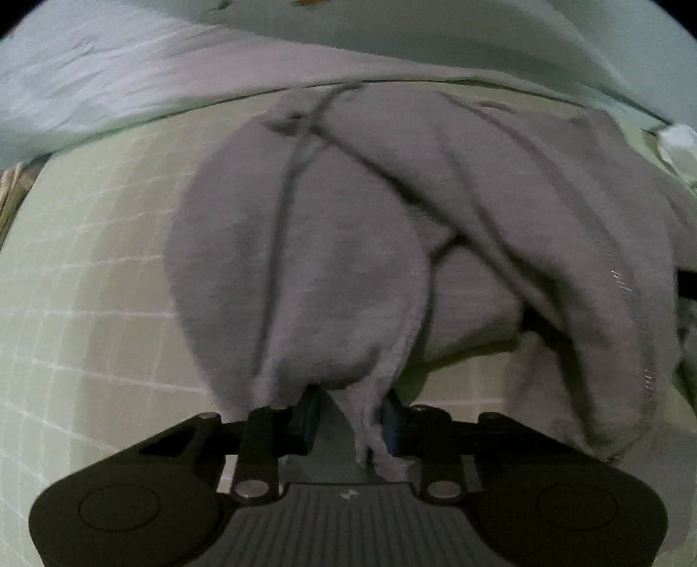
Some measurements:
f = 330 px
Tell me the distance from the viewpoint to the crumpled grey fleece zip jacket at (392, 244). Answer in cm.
Somewhere near 13.5 cm.
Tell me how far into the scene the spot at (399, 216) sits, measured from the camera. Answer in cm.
Looks like 14.0 cm.
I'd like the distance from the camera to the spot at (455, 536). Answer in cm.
Looks like 4.4 cm.
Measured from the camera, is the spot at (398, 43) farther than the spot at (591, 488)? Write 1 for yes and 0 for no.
1
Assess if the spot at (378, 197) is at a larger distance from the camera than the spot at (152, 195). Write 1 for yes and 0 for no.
0
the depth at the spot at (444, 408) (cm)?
The camera is 14.6 cm from the spot at (444, 408).
